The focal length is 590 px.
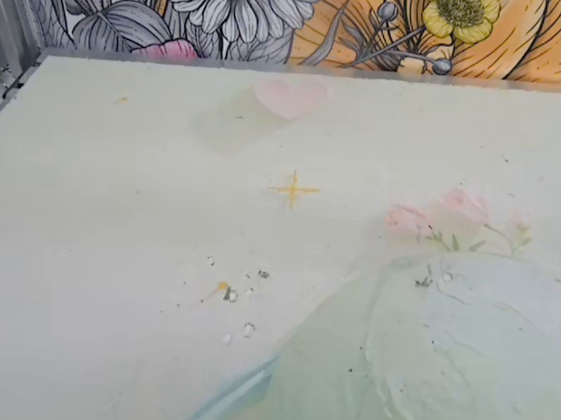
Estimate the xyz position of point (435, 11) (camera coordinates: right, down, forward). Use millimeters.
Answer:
(118, -140, 425)

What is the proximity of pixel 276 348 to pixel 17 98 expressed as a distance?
27.1cm

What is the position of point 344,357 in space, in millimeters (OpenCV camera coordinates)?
(29, 60, 259)

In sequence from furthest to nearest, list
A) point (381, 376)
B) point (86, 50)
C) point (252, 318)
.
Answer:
1. point (86, 50)
2. point (252, 318)
3. point (381, 376)

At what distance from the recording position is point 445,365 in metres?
0.25

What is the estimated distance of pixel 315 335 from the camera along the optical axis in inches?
10.58

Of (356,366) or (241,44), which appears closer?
(356,366)

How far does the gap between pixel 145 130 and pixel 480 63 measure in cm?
25.5

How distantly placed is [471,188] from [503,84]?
14.5 centimetres

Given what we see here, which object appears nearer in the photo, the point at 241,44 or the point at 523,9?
the point at 523,9

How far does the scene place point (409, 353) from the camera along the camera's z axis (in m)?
0.26

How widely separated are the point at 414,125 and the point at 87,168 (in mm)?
205

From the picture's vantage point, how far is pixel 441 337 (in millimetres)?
265

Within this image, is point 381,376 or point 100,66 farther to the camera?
point 100,66

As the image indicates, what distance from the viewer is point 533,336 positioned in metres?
0.26

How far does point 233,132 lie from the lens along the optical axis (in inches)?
15.07

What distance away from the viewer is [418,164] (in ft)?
1.16

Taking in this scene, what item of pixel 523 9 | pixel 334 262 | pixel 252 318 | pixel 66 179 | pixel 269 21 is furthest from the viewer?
pixel 269 21

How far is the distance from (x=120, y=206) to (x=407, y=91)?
0.673 feet

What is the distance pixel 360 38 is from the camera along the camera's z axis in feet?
1.47

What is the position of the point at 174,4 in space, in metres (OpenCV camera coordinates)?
(-0.080, -0.150, 0.458)

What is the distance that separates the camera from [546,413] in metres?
0.24

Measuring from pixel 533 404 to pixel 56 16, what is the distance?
1.427ft
